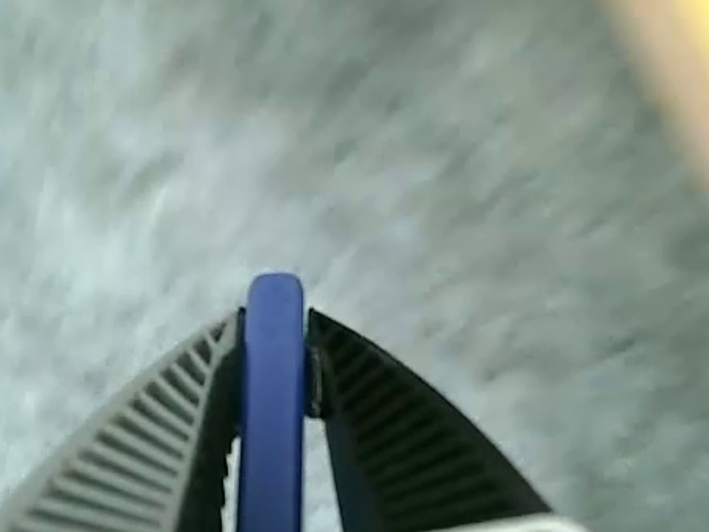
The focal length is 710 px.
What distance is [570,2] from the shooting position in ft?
0.49

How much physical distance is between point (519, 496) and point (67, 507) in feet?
0.17

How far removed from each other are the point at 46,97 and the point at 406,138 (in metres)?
0.08

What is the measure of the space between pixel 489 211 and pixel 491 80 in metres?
0.03

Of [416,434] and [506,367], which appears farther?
[506,367]

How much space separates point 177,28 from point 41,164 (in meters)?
0.05

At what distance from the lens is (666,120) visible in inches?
6.37

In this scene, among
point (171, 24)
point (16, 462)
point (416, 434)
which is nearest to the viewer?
point (416, 434)

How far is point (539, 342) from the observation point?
0.19 meters

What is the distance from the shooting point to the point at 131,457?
91 millimetres

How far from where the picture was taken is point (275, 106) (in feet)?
0.52

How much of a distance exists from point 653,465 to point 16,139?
7.52 inches

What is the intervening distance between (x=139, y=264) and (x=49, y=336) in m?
0.04

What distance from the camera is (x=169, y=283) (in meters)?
0.18

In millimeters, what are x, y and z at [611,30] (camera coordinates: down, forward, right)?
(-50, 152, 54)

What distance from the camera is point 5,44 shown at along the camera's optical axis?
0.15m

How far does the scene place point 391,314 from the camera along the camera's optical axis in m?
0.18

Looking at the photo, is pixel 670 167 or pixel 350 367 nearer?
pixel 350 367

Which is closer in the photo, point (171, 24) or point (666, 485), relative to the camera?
point (171, 24)

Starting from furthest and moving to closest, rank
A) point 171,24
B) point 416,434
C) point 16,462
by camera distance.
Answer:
point 16,462
point 171,24
point 416,434

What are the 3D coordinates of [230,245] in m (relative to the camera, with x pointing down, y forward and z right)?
(-0.005, 0.176, -0.031)

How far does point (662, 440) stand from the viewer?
20.4 cm

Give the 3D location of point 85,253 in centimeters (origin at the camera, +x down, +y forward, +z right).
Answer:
(-0.3, 17.9, -6.9)
